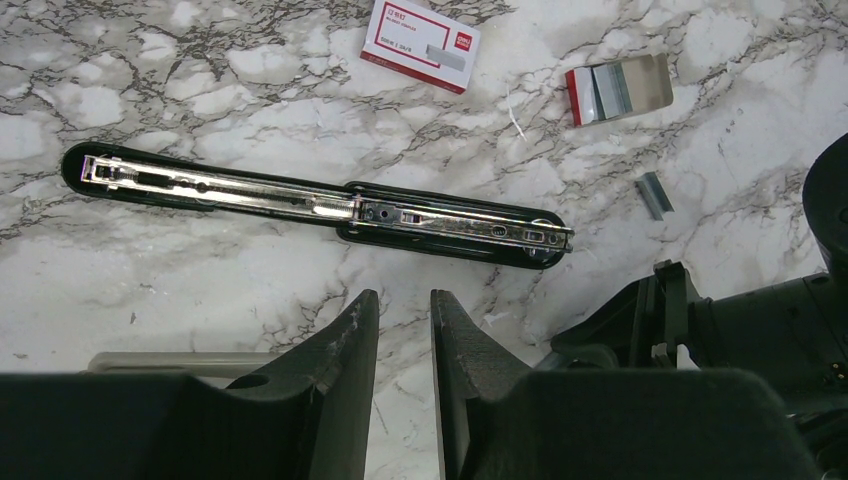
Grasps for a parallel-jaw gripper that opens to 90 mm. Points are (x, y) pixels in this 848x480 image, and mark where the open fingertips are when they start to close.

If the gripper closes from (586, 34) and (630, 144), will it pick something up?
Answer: Yes

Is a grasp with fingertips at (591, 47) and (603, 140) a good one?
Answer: Yes

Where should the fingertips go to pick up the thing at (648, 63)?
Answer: [[606, 47], [624, 132]]

